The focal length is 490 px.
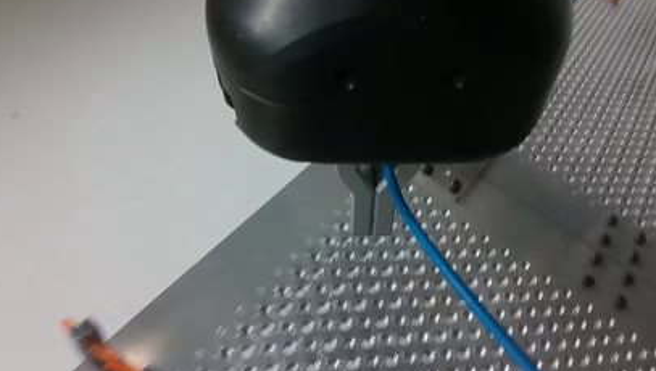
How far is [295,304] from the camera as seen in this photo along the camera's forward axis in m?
0.353

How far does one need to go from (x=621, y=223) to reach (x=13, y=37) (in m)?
0.615

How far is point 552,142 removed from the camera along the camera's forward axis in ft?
1.760

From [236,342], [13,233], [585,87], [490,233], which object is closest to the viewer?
[236,342]

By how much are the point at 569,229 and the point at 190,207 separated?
1.128ft

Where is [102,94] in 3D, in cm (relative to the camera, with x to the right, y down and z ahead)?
(-20.7, -8.3, 45.7)

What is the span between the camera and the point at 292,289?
0.359 meters

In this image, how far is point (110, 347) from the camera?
12.19 inches

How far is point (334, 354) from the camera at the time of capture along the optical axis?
33.5 cm

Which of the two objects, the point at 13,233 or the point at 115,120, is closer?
the point at 13,233

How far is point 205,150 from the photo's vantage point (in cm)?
44.1

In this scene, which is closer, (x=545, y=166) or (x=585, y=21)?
(x=545, y=166)

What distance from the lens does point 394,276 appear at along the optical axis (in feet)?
1.260

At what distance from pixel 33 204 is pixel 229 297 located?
16.4 centimetres

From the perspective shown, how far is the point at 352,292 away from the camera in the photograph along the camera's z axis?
0.367 metres

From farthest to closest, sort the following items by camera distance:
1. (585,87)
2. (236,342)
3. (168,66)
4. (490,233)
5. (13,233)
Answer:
(585,87)
(168,66)
(490,233)
(13,233)
(236,342)

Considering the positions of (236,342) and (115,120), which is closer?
(236,342)

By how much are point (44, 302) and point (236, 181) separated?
166 mm

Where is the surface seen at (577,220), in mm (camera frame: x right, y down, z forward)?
(240, 33, 468)

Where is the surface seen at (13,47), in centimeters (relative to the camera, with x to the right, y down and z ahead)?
(-29.5, -12.9, 46.9)

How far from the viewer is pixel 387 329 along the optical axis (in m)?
0.355

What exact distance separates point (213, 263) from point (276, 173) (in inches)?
4.35

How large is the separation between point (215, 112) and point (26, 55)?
17.9 cm
